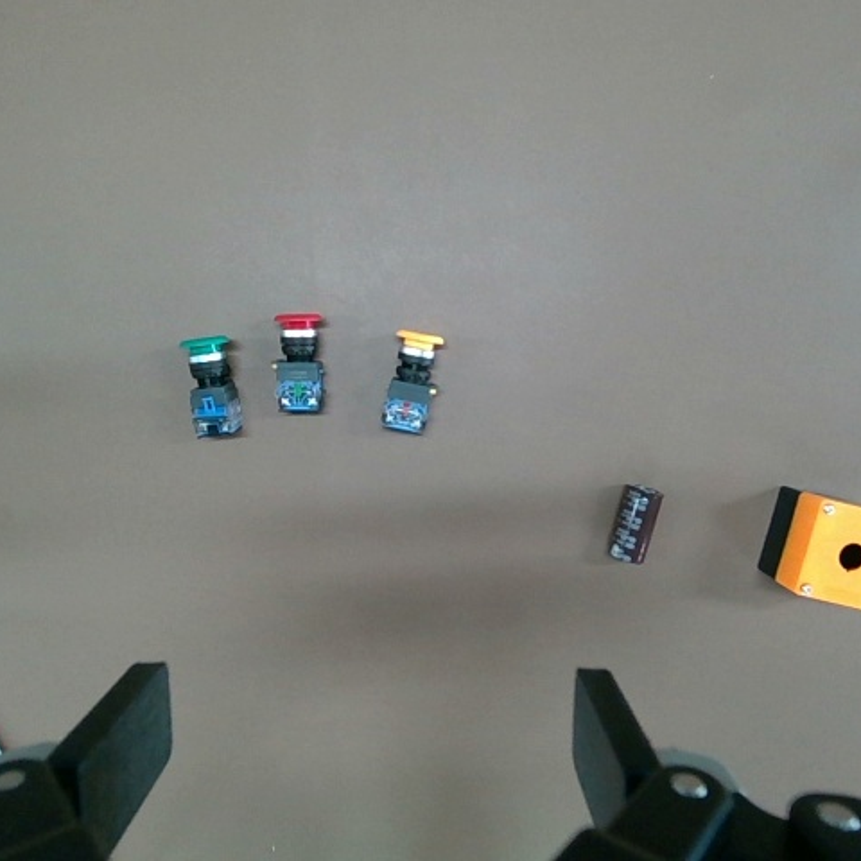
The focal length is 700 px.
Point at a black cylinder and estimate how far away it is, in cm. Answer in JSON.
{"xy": [635, 522], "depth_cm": 56.3}
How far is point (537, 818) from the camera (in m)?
0.62
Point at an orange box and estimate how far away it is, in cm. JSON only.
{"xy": [838, 547], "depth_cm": 52.9}
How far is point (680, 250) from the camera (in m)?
0.56
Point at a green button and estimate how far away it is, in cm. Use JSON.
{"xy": [210, 386], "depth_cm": 55.0}
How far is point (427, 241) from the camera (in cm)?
56.5
